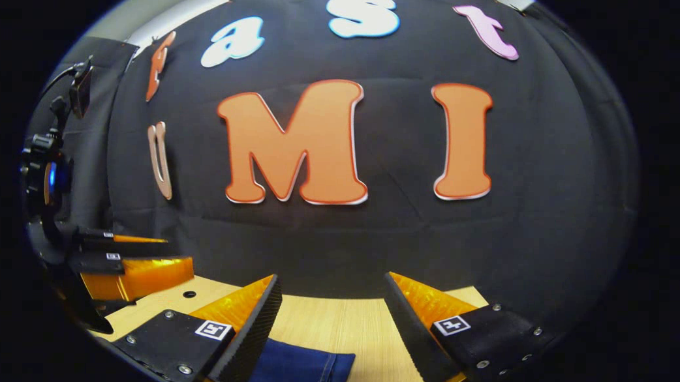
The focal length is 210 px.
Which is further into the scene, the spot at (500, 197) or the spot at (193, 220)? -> The spot at (193, 220)
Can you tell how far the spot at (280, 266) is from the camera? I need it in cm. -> Roughly 55.5 centimetres
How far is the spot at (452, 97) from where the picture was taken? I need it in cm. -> Roughly 38.5 centimetres
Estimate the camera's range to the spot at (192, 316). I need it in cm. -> Roughly 6.3 centimetres
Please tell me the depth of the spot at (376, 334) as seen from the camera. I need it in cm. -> Roughly 42.0 centimetres
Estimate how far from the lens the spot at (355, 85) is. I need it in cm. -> Roughly 40.5 centimetres
